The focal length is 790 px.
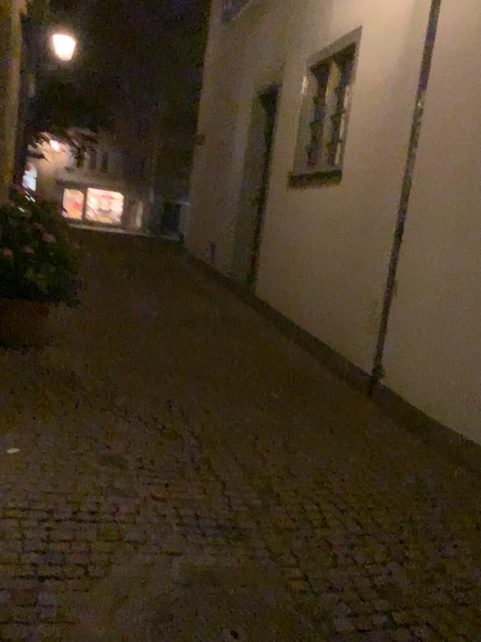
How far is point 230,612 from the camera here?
3111mm

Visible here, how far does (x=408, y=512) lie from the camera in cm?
425

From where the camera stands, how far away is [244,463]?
4.78 meters

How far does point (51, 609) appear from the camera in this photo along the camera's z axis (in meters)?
2.94

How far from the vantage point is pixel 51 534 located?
11.5 ft

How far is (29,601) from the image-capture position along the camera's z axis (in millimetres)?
2961

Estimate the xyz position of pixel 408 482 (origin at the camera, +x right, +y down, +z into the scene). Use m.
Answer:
(1.01, 0.97, 4.68)

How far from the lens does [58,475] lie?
416 cm

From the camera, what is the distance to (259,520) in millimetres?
4016

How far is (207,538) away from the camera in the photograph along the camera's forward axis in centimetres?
373
